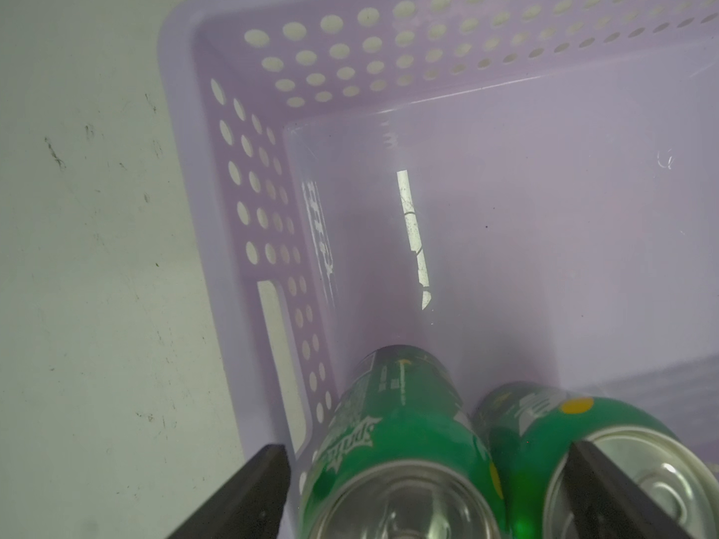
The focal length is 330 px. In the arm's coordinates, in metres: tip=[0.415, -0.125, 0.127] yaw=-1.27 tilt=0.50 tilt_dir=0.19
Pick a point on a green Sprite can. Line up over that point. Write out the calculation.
Green Sprite can: pixel (403, 475)
Spot straight below the gripper: (408, 449)
Error right in the image ≈ -0.002 m
Error up in the image ≈ -0.004 m
Image right, in the arm's axes = (cos(yaw), sin(yaw)) = (cos(-1.27), sin(-1.27)) = (0.296, -0.955)
Image up, in the arm's axes = (-sin(yaw), cos(yaw)) = (0.955, 0.296)
Move = error right × image right + error up × image up = -0.002 × (0.296, -0.955) + (-0.004) × (0.955, 0.296) = (-0.004, 0.001) m
New position = tip + move = (0.415, -0.125) + (-0.004, 0.001) = (0.411, -0.124) m
Length of the move = √((-0.004)² + 0.001²) = 0.004 m
Already lined up (within 0.02 m)? 0.004 < 0.02, so yes
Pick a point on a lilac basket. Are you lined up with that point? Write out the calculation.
Lilac basket: pixel (579, 115)
Spot straight below the gripper: (408, 449)
Error right in the image ≈ 0.111 m
Error up in the image ≈ 0.135 m
Image right, in the arm's axes = (cos(yaw), sin(yaw)) = (cos(-1.27), sin(-1.27)) = (0.296, -0.955)
Image up, in the arm's axes = (-sin(yaw), cos(yaw)) = (0.955, 0.296)
Move = error right × image right + error up × image up = 0.111 × (0.296, -0.955) + 0.135 × (0.955, 0.296) = (0.162, -0.066) m
New position = tip + move = (0.415, -0.125) + (0.162, -0.066) = (0.577, -0.191) m
Length of the move = √(0.162² + (-0.066)²) = 0.175 m
Lined up (within 0.02 m)? 0.175 ≥ 0.02, so no
